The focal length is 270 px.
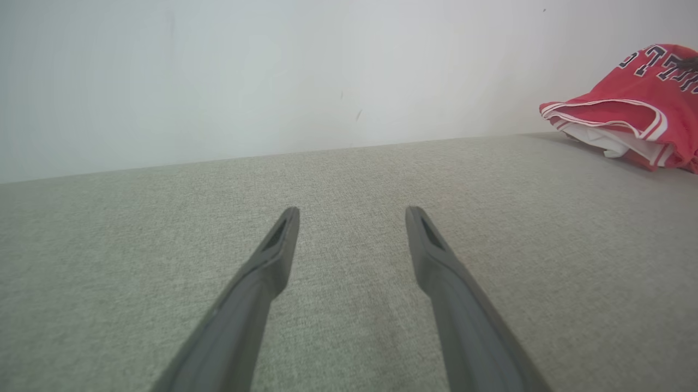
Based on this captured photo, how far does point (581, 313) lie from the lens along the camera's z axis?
0.457 ft

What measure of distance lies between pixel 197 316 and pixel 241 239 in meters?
0.056

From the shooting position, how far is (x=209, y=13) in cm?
35.5

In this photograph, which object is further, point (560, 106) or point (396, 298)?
point (560, 106)

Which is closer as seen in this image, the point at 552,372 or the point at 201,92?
the point at 552,372

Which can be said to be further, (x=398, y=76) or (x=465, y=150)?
(x=398, y=76)

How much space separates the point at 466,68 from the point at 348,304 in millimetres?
576

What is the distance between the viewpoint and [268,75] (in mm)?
421

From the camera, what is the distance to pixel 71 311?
12.3 centimetres

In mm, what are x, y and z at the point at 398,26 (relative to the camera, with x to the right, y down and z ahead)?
(87, -316, 451)

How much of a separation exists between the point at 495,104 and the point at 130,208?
2.297 feet

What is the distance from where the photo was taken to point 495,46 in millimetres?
531

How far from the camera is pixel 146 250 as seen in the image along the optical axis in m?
0.160

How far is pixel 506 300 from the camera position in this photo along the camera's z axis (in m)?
0.144

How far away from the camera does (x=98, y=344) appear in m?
0.112

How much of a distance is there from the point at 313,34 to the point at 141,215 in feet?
1.221

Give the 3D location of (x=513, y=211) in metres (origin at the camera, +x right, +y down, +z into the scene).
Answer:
(0.134, 0.003, 0.212)
